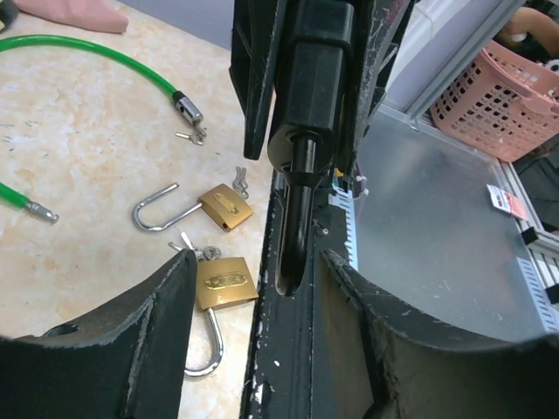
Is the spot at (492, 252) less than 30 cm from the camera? no
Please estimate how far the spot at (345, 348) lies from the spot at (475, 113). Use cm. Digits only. 86.1
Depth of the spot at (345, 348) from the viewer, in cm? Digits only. 9.8
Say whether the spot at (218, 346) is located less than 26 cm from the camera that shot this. no
